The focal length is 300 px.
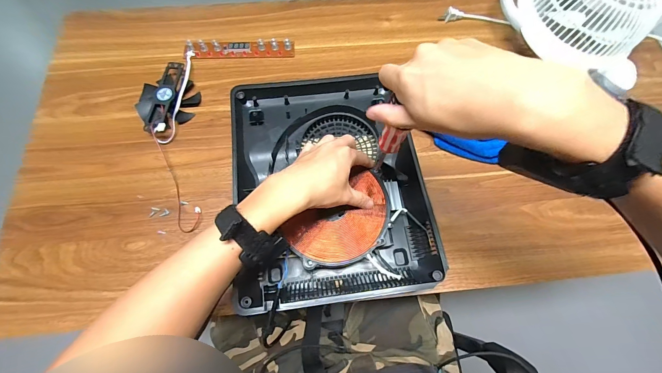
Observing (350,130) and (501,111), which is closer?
(501,111)

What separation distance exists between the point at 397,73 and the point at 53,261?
1.739ft

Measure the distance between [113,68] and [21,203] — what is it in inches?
10.80

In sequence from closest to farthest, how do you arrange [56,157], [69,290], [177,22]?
[69,290]
[56,157]
[177,22]

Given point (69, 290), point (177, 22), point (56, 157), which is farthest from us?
point (177, 22)

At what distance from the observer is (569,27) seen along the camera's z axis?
1.686 ft

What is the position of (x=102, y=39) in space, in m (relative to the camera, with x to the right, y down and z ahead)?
(-0.429, -0.276, 0.567)

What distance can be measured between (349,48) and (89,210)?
0.528 m

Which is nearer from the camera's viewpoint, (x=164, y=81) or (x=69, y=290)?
(x=69, y=290)

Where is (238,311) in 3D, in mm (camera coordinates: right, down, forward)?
(-112, 151, 365)

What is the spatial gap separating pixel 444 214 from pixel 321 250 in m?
0.207

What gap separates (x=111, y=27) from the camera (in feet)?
1.908

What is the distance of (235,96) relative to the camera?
484mm

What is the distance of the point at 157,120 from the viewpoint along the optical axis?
500 mm

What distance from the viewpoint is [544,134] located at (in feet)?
0.634

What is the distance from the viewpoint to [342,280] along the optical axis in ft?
1.364

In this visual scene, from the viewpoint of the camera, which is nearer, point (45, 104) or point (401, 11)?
point (45, 104)

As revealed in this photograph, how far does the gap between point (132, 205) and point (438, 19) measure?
0.672m

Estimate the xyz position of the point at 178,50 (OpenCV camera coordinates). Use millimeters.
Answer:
(-303, -270, 597)

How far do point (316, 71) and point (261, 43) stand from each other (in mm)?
118

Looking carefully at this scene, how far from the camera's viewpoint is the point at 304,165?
0.339 m

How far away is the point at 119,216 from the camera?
0.463 m

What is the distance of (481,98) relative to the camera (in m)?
0.207
